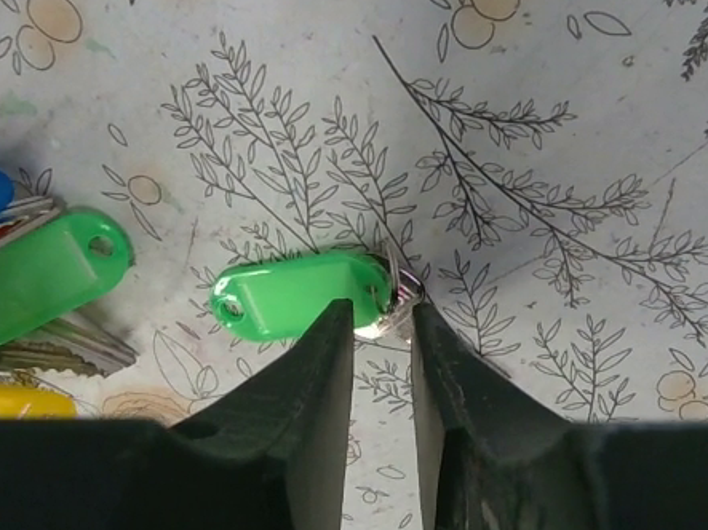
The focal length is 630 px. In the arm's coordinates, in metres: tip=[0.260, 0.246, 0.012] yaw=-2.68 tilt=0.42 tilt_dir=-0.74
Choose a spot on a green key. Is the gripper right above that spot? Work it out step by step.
Green key: pixel (267, 300)
Where the gripper would land: (384, 302)
Gap right in the picture ≈ -0.030 m
Gap up in the picture ≈ -0.003 m
Picture right, in the arm's axes = (cos(yaw), sin(yaw)) = (cos(-2.68), sin(-2.68)) = (-0.895, -0.445)
Picture up, in the arm's axes = (-sin(yaw), cos(yaw)) = (0.445, -0.895)
Move = gap right × picture right + gap up × picture up = -0.030 × (-0.895, -0.445) + (-0.003) × (0.445, -0.895) = (0.026, 0.016) m
Target = tip + move = (0.260, 0.246) + (0.026, 0.016) = (0.286, 0.262) m
Length of the move = √(0.026² + 0.016²) = 0.031 m
Lined up (within 0.02 m)? 0.031 ≥ 0.02, so no
